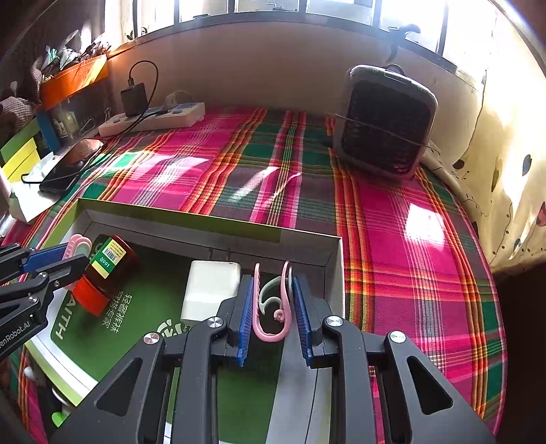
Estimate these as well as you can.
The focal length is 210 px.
Distance of the bottle at (109,266) from the lens? Answer in inches. Reply in plain English. From the lens, the bottle at (109,266) is about 4.2 in away.
Find the distance between the grey desk fan at (386,120) and the camera. Answer in inches. Reply in plain English. Measured from the camera, the grey desk fan at (386,120) is 7.2 in away.
depth of the surface at (228,232) relative to the surface at (378,368), how much more
Answer in inches. Reply in plain English. How much farther the surface at (228,232) is than the surface at (378,368) from the camera: 2.9 in.
Can you see whether the surface at (219,241) or the surface at (400,180) is farther from the camera? Reply in plain English. Between the surface at (400,180) and the surface at (219,241), the one that lies farther from the camera is the surface at (400,180).
From the camera's point of view, how much farther is the surface at (196,61) than the surface at (137,213)? Answer in inches. Reply in plain English. In this image, the surface at (196,61) is behind the surface at (137,213) by roughly 7.1 in.
Measure the grey desk fan at (386,120) to the bottle at (109,266), straight line. Answer in inches. Reply in plain English. As the crow flies, the grey desk fan at (386,120) to the bottle at (109,266) is 11.2 in.
What distance is the surface at (238,378) from the camera at? Answer in inches. Reply in plain English. In this image, the depth of the surface at (238,378) is roughly 3.8 in.
Straight-line distance, the surface at (238,378) to the surface at (400,180)? Answer in inches. Reply in plain English. The direct distance between the surface at (238,378) and the surface at (400,180) works out to 11.2 in.
